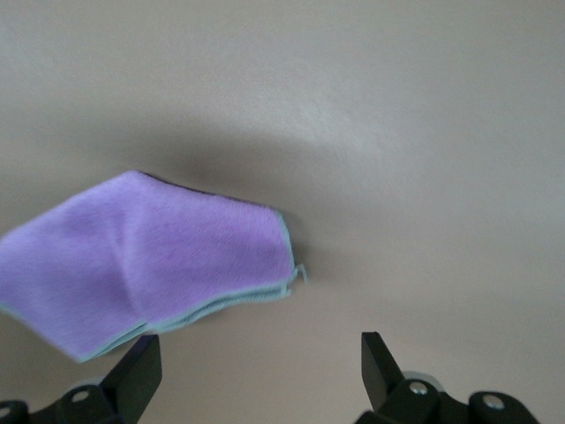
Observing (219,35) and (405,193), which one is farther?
(405,193)

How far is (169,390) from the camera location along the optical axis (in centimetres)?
29.5

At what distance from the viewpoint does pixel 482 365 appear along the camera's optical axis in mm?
301

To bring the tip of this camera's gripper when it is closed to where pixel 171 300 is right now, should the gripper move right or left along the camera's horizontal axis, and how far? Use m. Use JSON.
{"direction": "left", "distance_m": 0.075}

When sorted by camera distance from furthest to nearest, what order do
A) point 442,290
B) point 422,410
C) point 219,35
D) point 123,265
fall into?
point 442,290 > point 123,265 > point 219,35 > point 422,410

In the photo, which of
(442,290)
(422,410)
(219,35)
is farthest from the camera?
(442,290)

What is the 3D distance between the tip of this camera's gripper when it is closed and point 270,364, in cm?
14.6

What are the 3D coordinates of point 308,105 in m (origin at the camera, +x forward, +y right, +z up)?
(0.249, 0.017, 0.079)

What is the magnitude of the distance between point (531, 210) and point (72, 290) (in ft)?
1.217

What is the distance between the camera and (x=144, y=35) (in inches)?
9.24

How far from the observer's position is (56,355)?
0.934ft

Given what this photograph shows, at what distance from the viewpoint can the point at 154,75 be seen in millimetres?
241

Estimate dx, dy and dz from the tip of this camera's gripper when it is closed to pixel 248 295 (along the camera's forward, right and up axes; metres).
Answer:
(0.107, -0.018, -0.005)

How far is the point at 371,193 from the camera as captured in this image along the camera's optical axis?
0.867ft

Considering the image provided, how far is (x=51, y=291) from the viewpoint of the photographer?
266mm

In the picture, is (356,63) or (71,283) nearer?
(356,63)

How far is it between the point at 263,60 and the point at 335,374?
26.2 cm

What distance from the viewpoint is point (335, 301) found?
0.282m

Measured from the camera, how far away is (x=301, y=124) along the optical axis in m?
0.251

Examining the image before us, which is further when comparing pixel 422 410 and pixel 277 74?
pixel 277 74

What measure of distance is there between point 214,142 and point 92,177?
96mm

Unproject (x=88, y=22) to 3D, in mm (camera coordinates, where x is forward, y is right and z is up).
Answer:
(232, -134, 131)

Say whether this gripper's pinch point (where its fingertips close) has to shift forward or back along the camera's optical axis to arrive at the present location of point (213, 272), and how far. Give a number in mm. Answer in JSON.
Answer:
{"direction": "forward", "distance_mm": 97}

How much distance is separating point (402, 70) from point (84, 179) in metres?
0.248

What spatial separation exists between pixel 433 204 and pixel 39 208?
303 millimetres

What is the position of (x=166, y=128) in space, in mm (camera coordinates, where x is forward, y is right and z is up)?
(249, -86, 62)

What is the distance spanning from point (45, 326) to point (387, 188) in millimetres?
294
